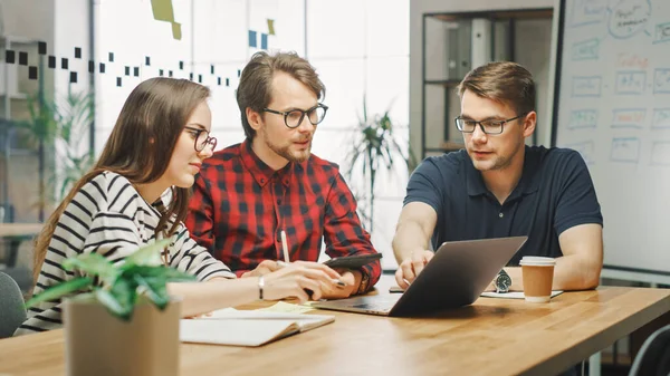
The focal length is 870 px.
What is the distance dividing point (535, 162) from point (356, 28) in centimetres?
336

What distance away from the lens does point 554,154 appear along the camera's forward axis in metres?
2.55

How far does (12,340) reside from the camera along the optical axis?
1.45 metres

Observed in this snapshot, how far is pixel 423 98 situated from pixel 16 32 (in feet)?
9.63

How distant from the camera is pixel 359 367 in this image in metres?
1.26

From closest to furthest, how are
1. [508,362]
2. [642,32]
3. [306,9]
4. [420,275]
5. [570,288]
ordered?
[508,362]
[420,275]
[570,288]
[642,32]
[306,9]

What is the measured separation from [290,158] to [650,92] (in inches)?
77.0

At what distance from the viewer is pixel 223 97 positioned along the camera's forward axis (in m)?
4.00

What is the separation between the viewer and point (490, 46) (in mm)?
4992

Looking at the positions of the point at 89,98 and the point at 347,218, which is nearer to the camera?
the point at 347,218

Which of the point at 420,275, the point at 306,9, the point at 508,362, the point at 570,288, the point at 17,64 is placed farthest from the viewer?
the point at 306,9

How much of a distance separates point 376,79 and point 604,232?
7.29 feet

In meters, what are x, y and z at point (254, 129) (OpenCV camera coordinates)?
(-0.24, -0.17, 2.55)

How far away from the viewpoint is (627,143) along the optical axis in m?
3.77

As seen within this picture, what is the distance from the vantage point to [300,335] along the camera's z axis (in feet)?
5.02

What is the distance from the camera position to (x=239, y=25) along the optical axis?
419 centimetres

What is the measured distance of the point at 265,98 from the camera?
250 centimetres

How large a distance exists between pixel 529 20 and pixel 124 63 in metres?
2.75

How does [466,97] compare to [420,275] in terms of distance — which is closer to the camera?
[420,275]

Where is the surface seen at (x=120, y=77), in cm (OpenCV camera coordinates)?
(-78, -40, 318)

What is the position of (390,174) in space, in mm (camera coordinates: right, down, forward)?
(336, -81, 5316)

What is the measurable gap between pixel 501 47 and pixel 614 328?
11.8 feet

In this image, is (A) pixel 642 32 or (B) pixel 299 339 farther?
(A) pixel 642 32
